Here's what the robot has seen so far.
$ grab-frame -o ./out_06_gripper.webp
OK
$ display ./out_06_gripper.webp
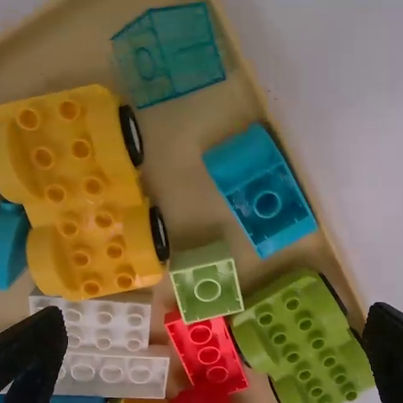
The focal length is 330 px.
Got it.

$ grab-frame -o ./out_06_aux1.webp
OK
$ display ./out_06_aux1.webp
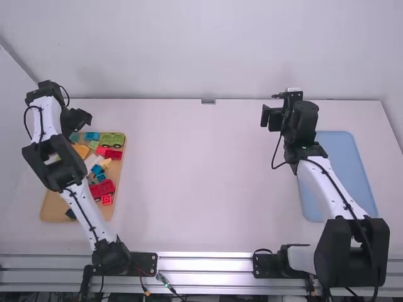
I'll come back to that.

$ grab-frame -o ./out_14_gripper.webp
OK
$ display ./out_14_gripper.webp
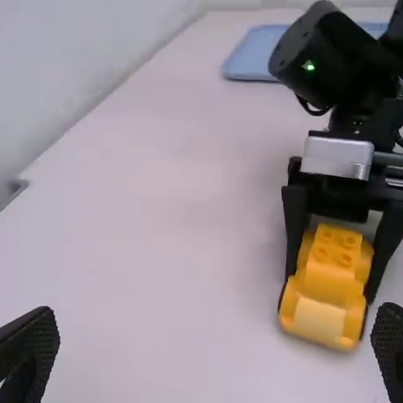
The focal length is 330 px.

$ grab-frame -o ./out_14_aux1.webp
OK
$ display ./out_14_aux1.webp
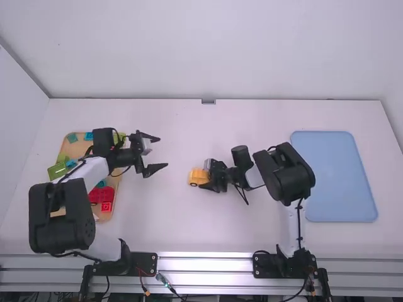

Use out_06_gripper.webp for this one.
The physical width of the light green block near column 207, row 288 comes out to 1.3 inches.
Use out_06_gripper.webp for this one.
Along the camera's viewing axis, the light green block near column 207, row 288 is 6.6 inches out.
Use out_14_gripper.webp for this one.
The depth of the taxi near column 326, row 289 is 9.1 inches.
